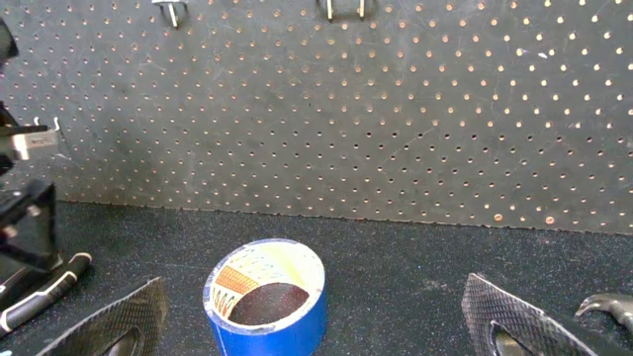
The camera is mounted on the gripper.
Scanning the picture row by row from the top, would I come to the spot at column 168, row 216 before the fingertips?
Yes

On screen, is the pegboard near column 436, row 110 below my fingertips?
No

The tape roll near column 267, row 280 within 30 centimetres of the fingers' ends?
Yes

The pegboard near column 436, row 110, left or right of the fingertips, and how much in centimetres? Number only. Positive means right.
+11.3

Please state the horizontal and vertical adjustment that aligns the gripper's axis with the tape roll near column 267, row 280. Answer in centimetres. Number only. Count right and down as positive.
(-4.5, +14.3)

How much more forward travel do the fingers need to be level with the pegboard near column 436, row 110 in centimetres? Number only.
23.7

